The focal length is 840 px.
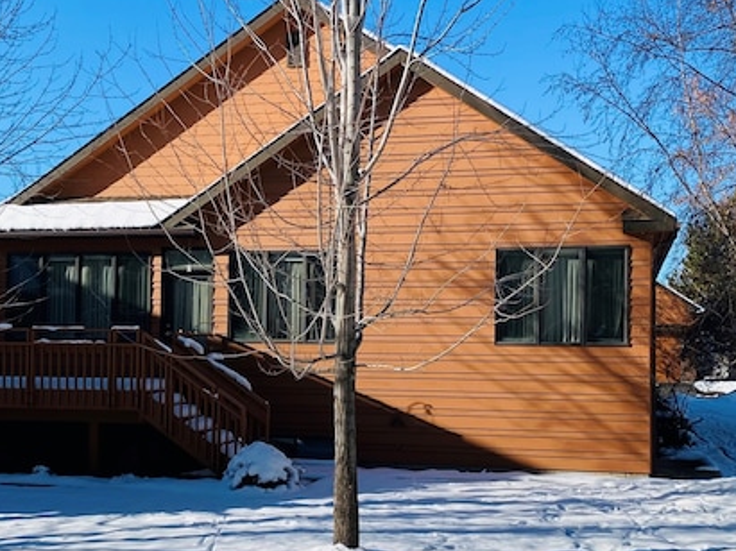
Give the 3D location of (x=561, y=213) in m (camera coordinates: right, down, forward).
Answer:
(2.78, -0.88, 12.38)

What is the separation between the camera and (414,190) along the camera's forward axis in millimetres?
12873

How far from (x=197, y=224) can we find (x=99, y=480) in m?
4.23

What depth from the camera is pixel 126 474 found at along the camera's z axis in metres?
11.7

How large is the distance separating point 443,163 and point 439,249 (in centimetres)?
128

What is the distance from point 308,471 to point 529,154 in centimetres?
557

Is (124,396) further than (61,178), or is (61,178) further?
(61,178)

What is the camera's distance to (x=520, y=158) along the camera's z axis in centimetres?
1256

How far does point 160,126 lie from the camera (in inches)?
591

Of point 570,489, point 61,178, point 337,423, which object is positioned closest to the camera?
point 337,423

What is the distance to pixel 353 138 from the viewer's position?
7119mm

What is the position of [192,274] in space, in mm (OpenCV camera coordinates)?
(-2848, -12, 13617)

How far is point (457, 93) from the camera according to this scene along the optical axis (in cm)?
1258

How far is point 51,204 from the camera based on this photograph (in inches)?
601

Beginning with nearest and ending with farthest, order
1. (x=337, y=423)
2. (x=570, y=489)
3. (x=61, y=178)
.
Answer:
(x=337, y=423), (x=570, y=489), (x=61, y=178)

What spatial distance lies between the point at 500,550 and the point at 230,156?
1003 cm

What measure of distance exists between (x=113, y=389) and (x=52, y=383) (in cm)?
98

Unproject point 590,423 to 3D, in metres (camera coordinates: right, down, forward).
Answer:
(3.18, 2.13, 12.14)

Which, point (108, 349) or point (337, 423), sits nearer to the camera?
point (337, 423)

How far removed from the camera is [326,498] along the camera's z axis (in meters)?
9.78

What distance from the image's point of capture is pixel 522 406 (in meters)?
12.3

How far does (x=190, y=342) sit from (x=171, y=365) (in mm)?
1427

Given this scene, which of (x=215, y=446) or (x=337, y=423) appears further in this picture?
(x=215, y=446)
